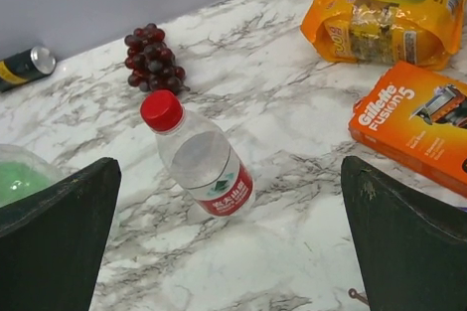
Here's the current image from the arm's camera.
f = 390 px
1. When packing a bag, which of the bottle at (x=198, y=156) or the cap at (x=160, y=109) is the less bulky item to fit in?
The cap
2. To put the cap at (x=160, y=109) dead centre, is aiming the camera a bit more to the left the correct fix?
Yes
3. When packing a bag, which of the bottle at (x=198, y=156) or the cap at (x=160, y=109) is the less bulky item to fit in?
The cap
